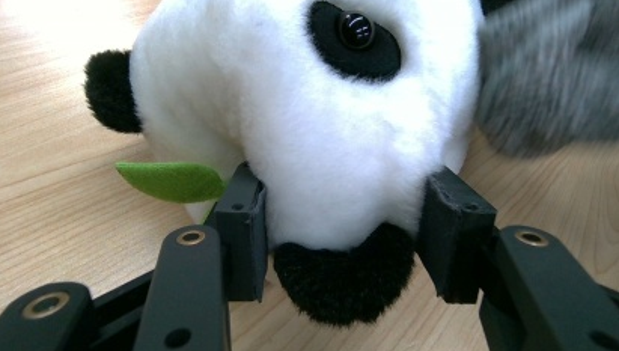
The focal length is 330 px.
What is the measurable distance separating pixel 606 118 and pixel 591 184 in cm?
18.1

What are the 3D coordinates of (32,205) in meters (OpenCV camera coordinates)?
(-0.112, 0.012, 0.129)

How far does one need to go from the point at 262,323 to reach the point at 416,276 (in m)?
0.08

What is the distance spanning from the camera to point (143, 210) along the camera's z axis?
140mm

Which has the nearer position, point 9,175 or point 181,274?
point 181,274

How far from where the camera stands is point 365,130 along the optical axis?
0.259 ft

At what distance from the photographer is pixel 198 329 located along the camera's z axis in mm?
49

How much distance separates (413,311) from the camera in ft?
0.48

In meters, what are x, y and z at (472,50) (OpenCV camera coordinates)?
(0.048, -0.037, 0.098)

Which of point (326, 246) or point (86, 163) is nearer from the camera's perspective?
point (326, 246)

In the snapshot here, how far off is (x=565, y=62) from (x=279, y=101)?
85 mm

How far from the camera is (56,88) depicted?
0.16 metres

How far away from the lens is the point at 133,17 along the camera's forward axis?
0.675ft

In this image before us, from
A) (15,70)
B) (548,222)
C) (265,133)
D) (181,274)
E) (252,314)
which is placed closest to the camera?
(181,274)

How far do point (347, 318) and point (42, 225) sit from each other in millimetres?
125

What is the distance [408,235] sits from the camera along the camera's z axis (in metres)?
0.09

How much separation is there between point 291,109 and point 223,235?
3.3cm

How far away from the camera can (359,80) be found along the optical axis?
0.259ft

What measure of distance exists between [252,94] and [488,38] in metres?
0.07

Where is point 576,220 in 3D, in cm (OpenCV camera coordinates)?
(17.1, 2.9, 20.9)

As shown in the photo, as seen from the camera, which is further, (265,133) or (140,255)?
(140,255)

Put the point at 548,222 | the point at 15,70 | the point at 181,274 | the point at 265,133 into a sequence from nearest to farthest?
the point at 181,274 → the point at 265,133 → the point at 15,70 → the point at 548,222

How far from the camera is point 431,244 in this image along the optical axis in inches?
3.21
